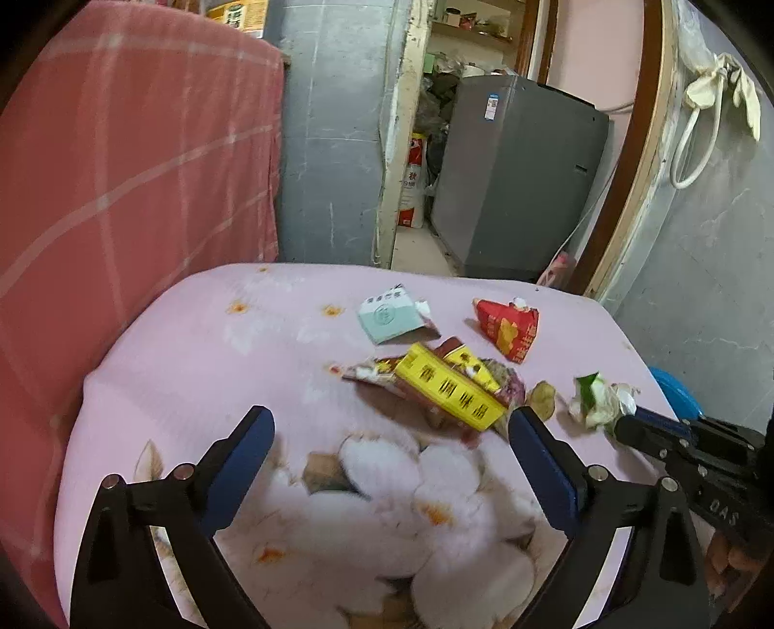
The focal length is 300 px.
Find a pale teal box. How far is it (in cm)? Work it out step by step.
Location: (389, 314)
Opposite edges: (363, 327), (414, 304)
Apparent size = √((414 - 363)² + (327 - 304)²) = 56 px
Actual size ≈ 3.7 cm
Distance from the camera = focal length · actual size / apparent size = 300 · 3.7 / 56 = 19.8 cm
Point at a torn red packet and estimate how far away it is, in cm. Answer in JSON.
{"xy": [507, 326], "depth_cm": 18.8}
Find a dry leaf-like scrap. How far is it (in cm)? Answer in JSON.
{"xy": [541, 398], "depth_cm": 16.0}
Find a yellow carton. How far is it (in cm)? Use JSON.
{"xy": [450, 391], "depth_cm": 12.8}
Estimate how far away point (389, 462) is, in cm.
12.4
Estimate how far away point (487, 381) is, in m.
0.145
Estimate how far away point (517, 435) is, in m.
0.101
